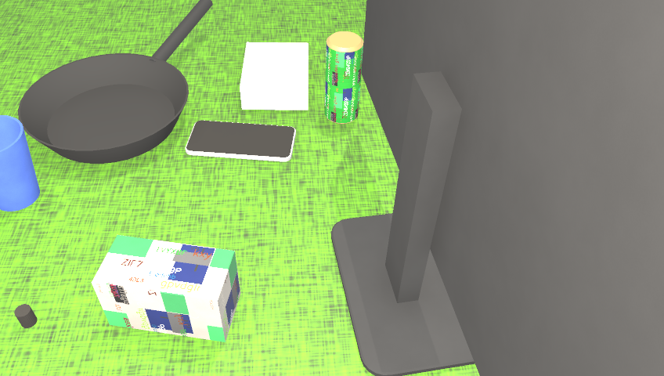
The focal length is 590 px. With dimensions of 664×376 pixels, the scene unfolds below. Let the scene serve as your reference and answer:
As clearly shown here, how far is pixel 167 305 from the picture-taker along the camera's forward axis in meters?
0.60

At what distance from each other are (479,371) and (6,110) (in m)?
0.80

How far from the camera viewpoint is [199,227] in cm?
75.1

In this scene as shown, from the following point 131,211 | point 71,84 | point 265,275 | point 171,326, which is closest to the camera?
point 171,326

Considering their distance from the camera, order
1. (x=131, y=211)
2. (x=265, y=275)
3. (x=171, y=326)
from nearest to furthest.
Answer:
1. (x=171, y=326)
2. (x=265, y=275)
3. (x=131, y=211)

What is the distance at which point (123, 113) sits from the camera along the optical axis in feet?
2.97

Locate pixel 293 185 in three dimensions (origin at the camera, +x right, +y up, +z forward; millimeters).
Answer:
(-53, 4, 810)

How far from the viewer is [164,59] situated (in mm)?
956

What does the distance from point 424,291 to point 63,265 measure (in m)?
0.43

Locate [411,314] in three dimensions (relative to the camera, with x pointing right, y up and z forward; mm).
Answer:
(89, -141, 655)

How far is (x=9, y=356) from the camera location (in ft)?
2.02

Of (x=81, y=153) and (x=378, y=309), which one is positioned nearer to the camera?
(x=378, y=309)

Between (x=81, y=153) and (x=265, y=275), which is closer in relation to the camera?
(x=265, y=275)

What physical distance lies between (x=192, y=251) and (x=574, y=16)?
0.44m

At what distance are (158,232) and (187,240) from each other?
0.04 m

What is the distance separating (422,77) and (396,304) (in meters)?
0.28

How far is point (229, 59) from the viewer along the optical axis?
1.03 m

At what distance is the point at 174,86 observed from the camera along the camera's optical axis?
0.93 metres

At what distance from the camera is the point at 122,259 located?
612 millimetres

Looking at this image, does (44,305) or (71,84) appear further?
(71,84)

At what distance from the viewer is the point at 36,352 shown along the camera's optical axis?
0.62m

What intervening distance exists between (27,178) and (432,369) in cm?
54.6

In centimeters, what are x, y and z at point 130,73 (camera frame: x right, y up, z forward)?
(-32.8, 18.7, 95.7)
